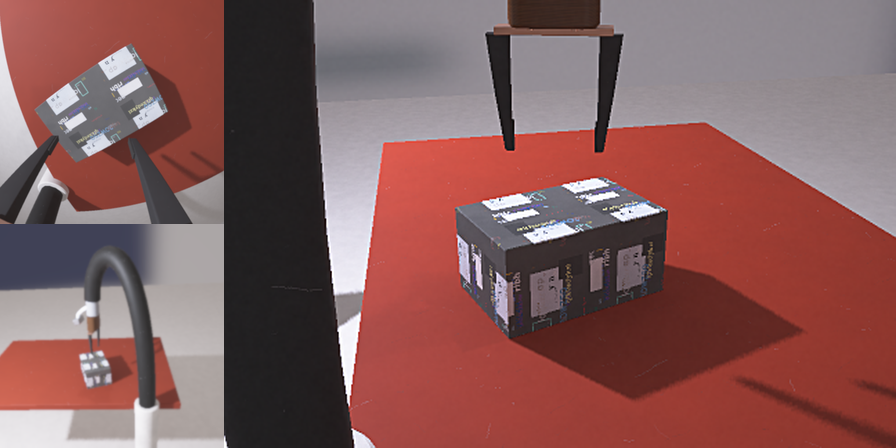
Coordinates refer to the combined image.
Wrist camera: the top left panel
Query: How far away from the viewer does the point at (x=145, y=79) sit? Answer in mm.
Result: Measured from the camera, the point at (x=145, y=79) is 171 millimeters away.
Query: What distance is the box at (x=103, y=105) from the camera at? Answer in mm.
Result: The box at (x=103, y=105) sits 179 millimeters from the camera.
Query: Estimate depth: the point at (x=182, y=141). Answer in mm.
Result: The point at (x=182, y=141) is at a depth of 297 millimeters.
